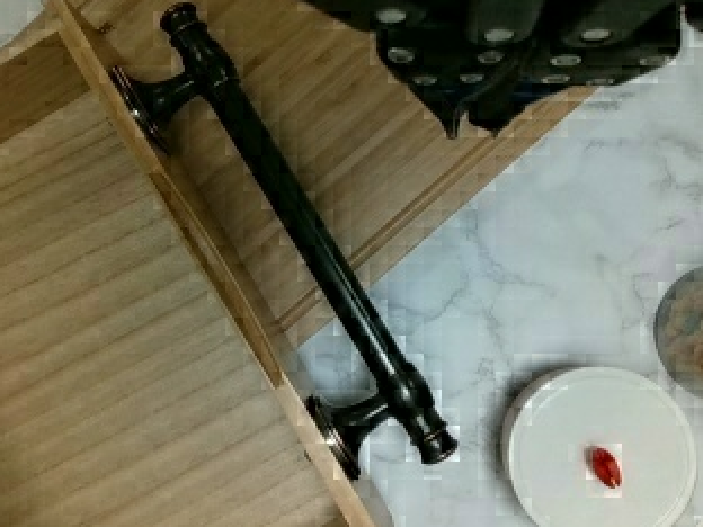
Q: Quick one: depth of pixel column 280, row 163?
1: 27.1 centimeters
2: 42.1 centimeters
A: 2
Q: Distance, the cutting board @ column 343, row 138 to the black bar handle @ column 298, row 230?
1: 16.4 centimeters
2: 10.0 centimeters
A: 2
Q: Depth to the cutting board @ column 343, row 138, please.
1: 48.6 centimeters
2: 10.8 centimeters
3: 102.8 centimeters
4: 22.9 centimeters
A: 1
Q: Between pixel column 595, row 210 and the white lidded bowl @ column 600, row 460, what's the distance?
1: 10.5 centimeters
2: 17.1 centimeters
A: 2
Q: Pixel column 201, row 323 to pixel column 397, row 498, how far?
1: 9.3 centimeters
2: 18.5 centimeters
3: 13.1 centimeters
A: 2
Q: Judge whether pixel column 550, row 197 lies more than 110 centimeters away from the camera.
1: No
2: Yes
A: 1
